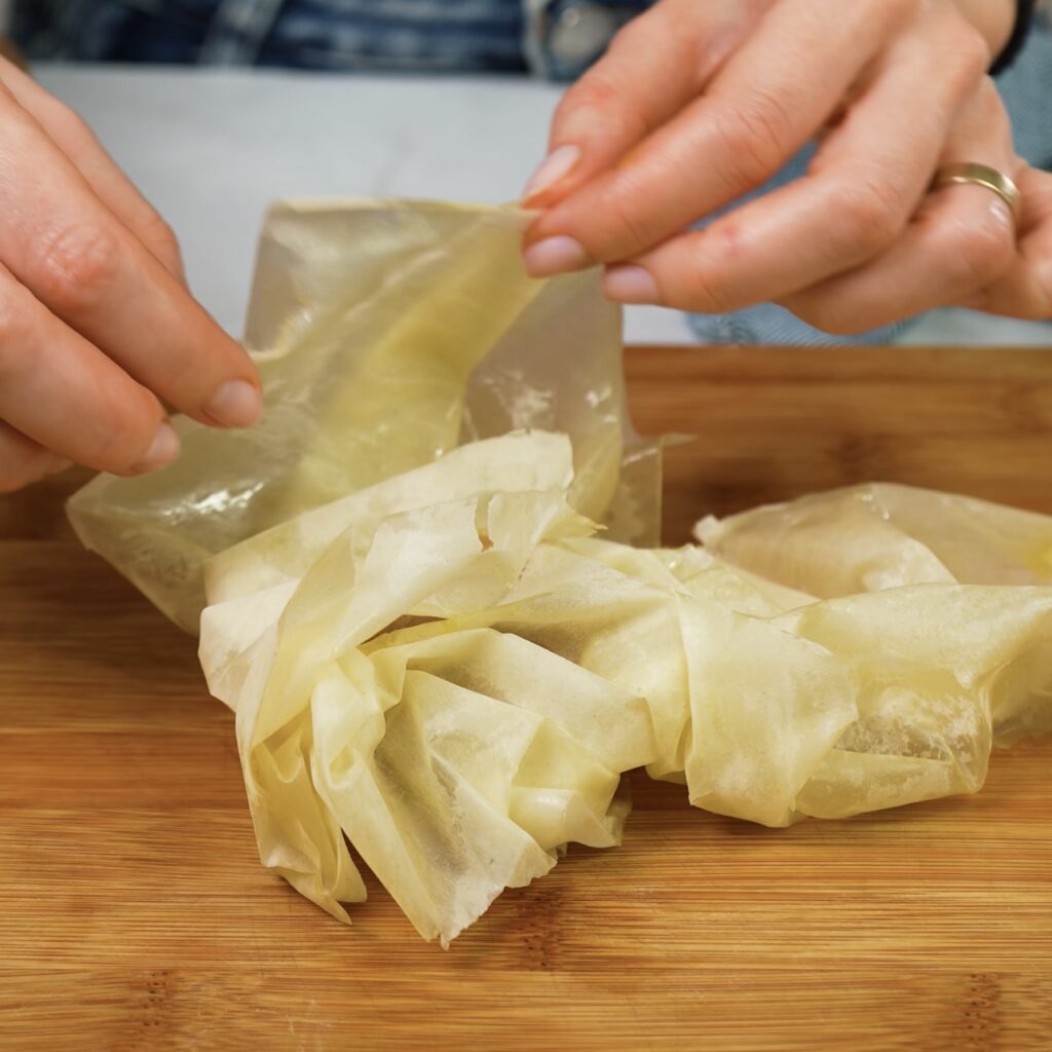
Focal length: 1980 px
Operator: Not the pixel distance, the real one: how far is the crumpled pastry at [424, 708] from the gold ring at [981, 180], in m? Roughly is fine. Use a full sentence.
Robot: The actual distance between the crumpled pastry at [424, 708] and the gold ring at [981, 180] is close to 0.18 m.
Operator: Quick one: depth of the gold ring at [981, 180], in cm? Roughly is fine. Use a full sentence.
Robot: The distance from the camera to the gold ring at [981, 180] is 44 cm.
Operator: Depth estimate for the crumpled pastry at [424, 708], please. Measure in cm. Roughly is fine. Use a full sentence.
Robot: The z-distance from the camera to the crumpled pastry at [424, 708] is 38 cm.
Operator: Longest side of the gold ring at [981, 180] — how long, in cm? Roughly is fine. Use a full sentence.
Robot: In the real world, the longest dimension of the gold ring at [981, 180] is about 2 cm.
